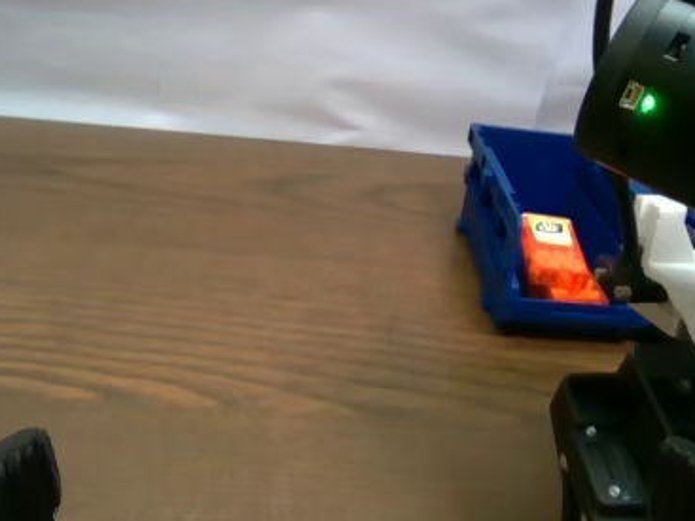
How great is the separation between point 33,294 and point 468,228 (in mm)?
305

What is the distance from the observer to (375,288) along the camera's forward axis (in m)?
0.422

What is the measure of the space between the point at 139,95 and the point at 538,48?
381 millimetres

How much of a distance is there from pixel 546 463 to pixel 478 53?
38.6cm

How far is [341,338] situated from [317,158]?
0.853 ft

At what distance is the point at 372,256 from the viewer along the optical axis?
17.99 inches

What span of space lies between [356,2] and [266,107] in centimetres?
13.1

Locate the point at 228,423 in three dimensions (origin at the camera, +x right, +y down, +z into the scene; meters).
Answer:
(-0.061, 0.083, 0.313)

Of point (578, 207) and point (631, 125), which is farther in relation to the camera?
point (578, 207)

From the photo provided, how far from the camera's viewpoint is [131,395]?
0.321 meters

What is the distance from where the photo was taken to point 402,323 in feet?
1.296

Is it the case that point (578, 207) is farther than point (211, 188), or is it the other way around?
point (211, 188)

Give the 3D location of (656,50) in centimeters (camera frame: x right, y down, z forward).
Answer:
(7.4, -5.0, 14.6)

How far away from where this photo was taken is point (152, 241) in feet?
1.452

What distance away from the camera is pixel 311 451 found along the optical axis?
30.4 centimetres

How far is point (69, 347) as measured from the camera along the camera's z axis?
0.344 m

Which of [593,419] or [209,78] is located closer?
[593,419]

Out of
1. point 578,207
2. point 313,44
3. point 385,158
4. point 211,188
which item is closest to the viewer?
point 578,207

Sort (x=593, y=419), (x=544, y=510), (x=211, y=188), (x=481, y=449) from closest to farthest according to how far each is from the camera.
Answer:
(x=593, y=419) < (x=544, y=510) < (x=481, y=449) < (x=211, y=188)

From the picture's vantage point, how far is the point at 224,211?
1.599ft

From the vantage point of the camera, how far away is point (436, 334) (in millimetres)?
389

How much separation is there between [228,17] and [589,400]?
46.7cm

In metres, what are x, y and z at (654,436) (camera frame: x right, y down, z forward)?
(0.096, 0.055, 0.194)
